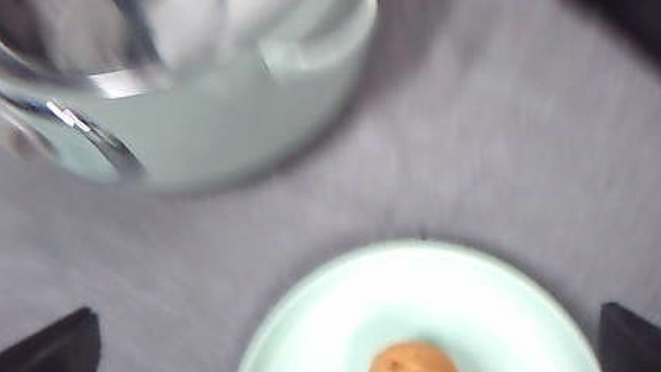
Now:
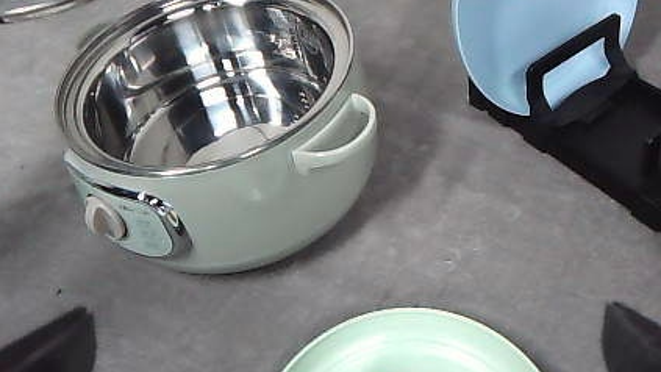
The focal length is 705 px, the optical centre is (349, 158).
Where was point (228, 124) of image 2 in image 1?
out of view
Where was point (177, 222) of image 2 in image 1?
[120, 146]
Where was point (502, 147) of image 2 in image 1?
[533, 9]
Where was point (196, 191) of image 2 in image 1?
[140, 113]
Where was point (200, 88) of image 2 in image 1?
out of view
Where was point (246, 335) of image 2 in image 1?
[219, 266]
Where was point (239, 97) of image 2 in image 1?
out of view
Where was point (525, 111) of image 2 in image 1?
out of view
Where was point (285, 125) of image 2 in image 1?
out of view
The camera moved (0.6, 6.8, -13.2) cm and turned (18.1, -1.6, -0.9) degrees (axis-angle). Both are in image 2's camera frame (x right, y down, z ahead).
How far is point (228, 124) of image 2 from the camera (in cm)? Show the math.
Same point in image 1: out of view, so can't triangulate
Depth by eye ≈ 65.2 cm
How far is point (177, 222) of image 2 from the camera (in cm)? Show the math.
Same point in image 1: (120, 146)
Lens distortion: small
Without the rotation = (120, 146) rotated by (-18.1, 1.6, 0.9) degrees = (130, 371)
Parallax in y = 371 − 222 = 149 px
Pixels from centre = 371 − 158 = 213 px
Depth = (focal length × move down − pixels from centre × move ahead) / parallax = (705 × 6.8 − 213 × (-13.2)) / 149 = (4794 − (-2811.6)) / 149 = 7605.6 / 149 = 51.0 cm
